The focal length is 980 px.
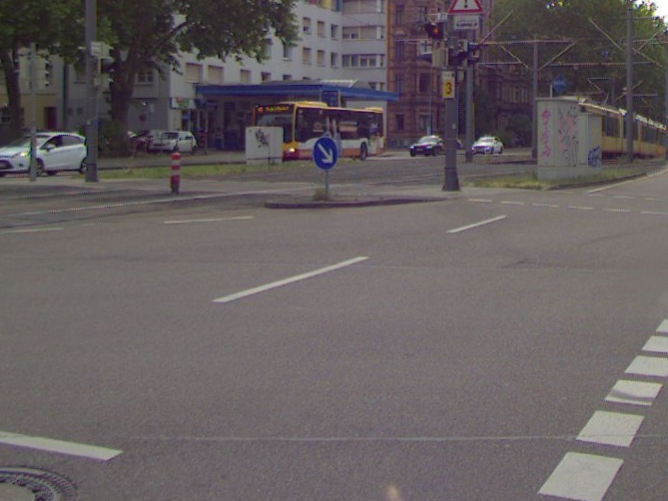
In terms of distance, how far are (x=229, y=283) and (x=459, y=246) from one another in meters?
3.59

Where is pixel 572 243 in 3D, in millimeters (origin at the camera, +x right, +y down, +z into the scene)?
(2967, -90, 12054)

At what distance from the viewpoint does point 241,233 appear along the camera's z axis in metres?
12.7

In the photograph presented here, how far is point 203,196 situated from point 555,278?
33.9 ft

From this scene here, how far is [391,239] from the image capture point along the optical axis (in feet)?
40.2

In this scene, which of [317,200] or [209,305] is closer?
[209,305]

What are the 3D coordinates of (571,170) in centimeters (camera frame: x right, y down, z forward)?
(648, -210, 2635)

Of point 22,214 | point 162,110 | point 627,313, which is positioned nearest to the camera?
point 627,313

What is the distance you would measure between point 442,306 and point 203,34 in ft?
153

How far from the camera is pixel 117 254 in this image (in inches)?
417

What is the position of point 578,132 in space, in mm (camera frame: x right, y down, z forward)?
(6986, -3214, 27379)

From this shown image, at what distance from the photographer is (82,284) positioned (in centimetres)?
885

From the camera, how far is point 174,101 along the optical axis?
75.9 m

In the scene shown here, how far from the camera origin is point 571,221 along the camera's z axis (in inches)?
587

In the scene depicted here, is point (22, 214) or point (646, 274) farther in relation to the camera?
point (22, 214)

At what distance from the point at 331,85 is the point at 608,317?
63078 millimetres

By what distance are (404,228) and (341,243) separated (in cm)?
192

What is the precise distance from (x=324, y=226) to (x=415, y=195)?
540 cm

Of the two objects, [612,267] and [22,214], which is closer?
[612,267]

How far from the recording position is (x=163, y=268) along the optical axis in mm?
9658

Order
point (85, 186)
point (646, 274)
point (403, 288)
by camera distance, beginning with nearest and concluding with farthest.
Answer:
point (403, 288), point (646, 274), point (85, 186)

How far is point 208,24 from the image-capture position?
170 feet

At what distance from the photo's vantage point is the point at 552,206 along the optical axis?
17.2 metres
